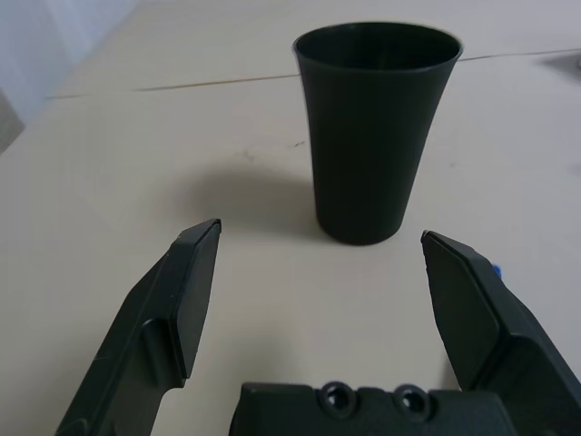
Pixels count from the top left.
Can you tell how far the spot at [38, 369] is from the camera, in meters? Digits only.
0.19

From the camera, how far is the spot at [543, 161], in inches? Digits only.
11

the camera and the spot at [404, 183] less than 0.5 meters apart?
yes

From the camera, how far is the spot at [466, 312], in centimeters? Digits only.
9

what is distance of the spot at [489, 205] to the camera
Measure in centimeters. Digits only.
25

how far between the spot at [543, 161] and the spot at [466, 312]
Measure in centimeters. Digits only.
26

